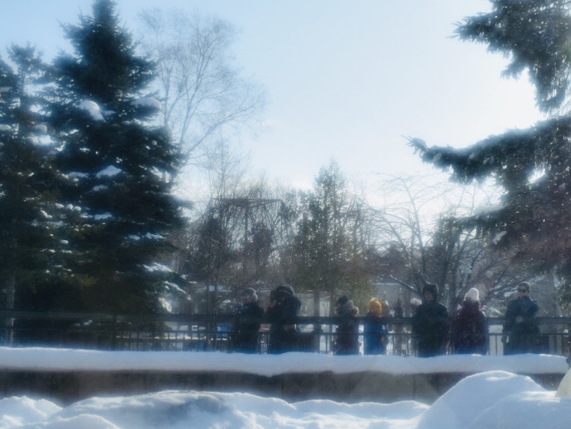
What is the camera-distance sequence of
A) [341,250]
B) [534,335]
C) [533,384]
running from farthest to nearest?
[341,250] > [534,335] > [533,384]

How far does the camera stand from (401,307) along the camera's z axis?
23.6 meters

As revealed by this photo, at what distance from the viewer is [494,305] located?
126 feet

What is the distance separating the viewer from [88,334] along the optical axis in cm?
1219

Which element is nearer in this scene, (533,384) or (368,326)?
(533,384)

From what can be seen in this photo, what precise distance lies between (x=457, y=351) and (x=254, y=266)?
27945mm

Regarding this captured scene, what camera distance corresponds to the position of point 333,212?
32.1 metres

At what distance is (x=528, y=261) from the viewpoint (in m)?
16.6

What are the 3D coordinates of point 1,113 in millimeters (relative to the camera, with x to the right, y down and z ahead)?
(-7322, -2630, 22468)

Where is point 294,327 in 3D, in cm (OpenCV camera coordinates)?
(14, 160, 1213)

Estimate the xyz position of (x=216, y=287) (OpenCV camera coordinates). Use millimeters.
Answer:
(-2643, 2810, 33299)

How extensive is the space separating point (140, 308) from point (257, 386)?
33.8ft

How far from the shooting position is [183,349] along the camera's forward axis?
12.1 metres

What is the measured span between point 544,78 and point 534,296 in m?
31.5

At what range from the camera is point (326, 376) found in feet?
33.2

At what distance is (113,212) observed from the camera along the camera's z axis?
2021 centimetres

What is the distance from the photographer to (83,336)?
12.3 metres

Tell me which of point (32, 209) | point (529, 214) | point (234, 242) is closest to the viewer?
point (529, 214)

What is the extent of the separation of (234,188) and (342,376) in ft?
92.2

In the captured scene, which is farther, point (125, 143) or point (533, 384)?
point (125, 143)

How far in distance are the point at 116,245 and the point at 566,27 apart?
36.3 feet

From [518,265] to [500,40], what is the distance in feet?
15.1
